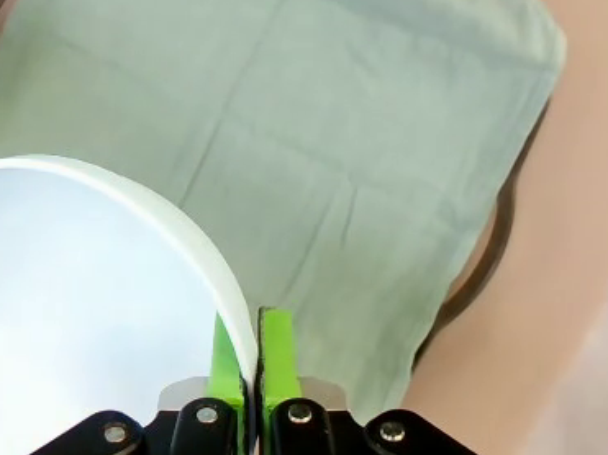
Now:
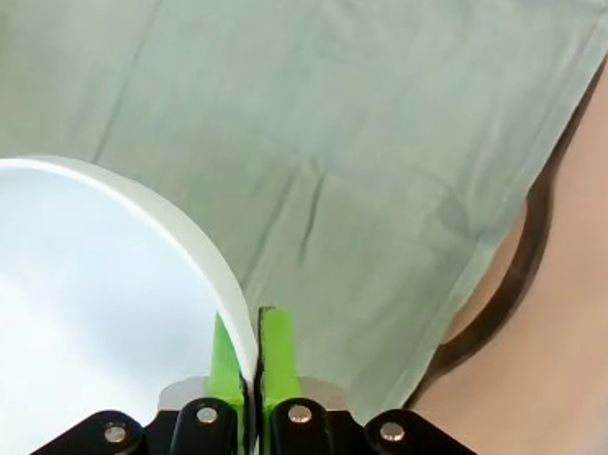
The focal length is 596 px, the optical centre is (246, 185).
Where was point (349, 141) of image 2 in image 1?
[374, 163]
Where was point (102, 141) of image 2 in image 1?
[200, 163]
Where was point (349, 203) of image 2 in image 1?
[375, 206]
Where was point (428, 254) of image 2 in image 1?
[430, 241]
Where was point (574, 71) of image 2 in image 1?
[526, 110]
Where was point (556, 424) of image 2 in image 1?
[535, 377]
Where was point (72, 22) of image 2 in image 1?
[179, 78]
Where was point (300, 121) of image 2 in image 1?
[341, 150]
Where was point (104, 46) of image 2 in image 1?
[202, 96]
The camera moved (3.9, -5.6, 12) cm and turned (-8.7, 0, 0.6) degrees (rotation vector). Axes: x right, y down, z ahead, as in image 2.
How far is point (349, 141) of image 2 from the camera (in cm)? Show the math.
In image 1: (374, 163)
Lens distortion: small
With the camera's turn undone = (374, 163) rotated by (8.7, 0, -0.6) degrees = (376, 70)
Parallax in y = 70 - 141 = -71 px
Pixels from centre = 70 - 185 = -115 px
Depth = (focal length * move down - pixels from centre * move ahead) / parallax = (596 * (-5.6) - (-115) * 12) / (-71) = (-3337.6 - (-1380)) / (-71) = -1957.6 / (-71) = 27.6 cm
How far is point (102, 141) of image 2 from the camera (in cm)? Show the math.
In image 1: (200, 163)
Lens distortion: small
With the camera's turn undone = (200, 163) rotated by (8.7, 0, -0.6) degrees = (198, 72)
Parallax in x = 198 - 102 = 96 px
Pixels from centre = 198 - 246 = -48 px
Depth = (focal length * move right - pixels from centre * move ahead) / parallax = (596 * 3.9 - (-48) * 12) / 96 = (2324.4 - (-576)) / 96 = 2900.4 / 96 = 30.2 cm
